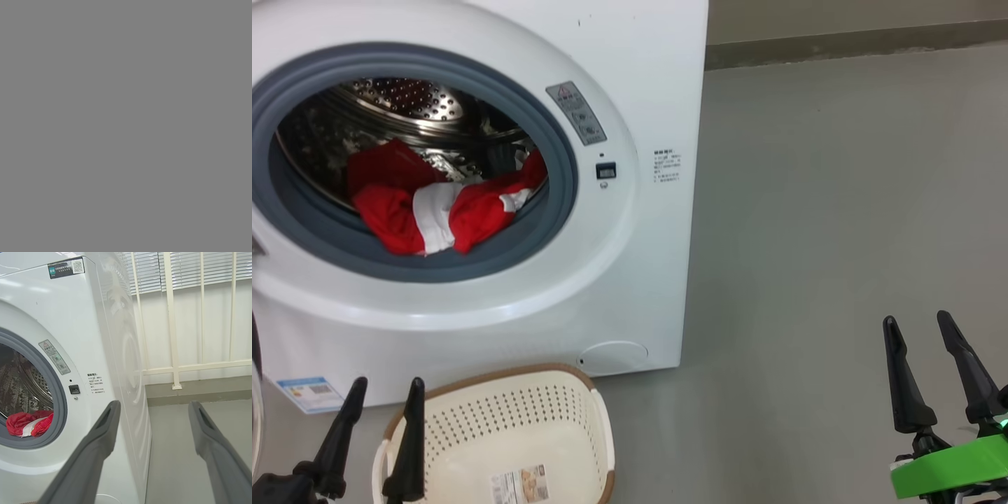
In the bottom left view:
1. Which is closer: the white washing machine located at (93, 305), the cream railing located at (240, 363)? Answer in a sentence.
The white washing machine is nearer.
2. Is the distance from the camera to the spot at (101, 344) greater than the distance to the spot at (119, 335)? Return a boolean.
False
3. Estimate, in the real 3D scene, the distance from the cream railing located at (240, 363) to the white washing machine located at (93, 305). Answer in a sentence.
I'd say 47.4 inches.
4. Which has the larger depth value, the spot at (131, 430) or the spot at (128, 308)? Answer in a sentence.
The spot at (128, 308) sits farther back.
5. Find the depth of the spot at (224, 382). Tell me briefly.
Estimated at 49.4 inches.
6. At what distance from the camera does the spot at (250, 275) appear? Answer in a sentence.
That's 40.6 inches.
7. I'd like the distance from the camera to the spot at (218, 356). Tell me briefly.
49.5 inches or so.
